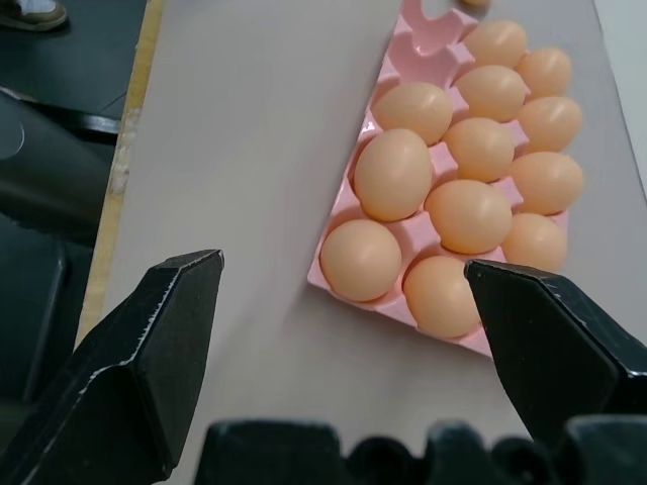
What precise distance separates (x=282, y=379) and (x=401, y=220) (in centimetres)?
9.6

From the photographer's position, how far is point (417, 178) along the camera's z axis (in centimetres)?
19.5

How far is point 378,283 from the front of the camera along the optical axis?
180 mm

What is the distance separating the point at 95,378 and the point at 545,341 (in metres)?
0.073

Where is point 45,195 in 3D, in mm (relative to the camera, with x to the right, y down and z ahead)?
(-243, -41, 350)

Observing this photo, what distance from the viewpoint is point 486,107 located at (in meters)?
0.241

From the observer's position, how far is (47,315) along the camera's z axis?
2.697 ft

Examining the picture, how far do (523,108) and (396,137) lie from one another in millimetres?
117

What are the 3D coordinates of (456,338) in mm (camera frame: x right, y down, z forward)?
(66, 47, 194)

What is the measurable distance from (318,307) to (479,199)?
0.098m

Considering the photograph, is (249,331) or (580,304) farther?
(249,331)

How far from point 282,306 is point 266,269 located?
0.021m

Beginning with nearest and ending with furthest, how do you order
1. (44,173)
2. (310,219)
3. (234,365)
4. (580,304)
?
1. (580,304)
2. (234,365)
3. (310,219)
4. (44,173)

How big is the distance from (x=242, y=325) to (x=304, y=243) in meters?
0.055

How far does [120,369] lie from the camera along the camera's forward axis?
0.055 metres

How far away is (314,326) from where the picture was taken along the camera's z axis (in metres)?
0.201

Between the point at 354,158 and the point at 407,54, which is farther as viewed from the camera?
the point at 407,54

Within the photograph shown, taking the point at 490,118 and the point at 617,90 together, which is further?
the point at 617,90

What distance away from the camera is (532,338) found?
75 mm

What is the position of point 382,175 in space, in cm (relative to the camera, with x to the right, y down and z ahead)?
(3.0, -3.2, 19.3)

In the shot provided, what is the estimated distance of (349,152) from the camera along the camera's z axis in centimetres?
24.8

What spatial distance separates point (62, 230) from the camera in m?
0.403

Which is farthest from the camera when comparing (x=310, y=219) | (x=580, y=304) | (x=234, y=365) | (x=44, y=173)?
(x=44, y=173)
